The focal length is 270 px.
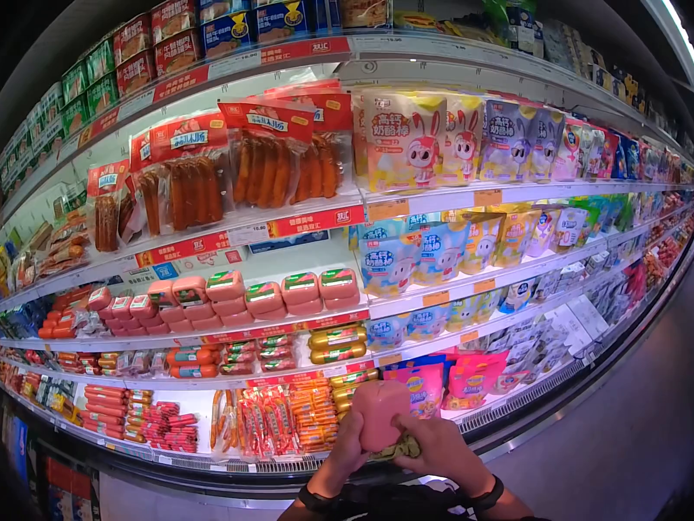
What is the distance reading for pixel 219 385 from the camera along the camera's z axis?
927 mm

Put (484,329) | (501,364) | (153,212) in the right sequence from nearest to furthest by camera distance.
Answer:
(153,212)
(501,364)
(484,329)

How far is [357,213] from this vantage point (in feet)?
1.799

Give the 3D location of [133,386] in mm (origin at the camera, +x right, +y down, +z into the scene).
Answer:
(-1077, 628, 903)

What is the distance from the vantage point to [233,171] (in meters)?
0.506

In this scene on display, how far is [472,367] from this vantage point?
0.923 metres

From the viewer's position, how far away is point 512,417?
118.1 cm

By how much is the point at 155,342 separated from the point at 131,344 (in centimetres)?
12.2

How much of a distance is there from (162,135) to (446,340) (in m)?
1.171

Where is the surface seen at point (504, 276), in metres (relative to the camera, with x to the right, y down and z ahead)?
(0.543, 0.057, 0.809)

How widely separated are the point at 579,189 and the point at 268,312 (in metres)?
1.053

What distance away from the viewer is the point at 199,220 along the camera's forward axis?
20.01 inches

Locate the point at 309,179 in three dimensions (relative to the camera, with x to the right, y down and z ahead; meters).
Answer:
(-0.079, -0.169, 0.540)

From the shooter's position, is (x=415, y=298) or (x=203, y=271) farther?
(x=203, y=271)

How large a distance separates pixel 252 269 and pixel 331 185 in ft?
1.780

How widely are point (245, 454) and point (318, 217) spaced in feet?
3.400

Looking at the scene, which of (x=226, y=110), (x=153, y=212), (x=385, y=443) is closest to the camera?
(x=385, y=443)

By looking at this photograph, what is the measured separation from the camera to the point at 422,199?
22.15 inches

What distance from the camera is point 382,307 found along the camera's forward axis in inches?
30.47

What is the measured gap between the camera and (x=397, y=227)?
754 millimetres

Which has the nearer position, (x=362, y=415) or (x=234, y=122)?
(x=362, y=415)

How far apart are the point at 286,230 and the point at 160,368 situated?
941 mm
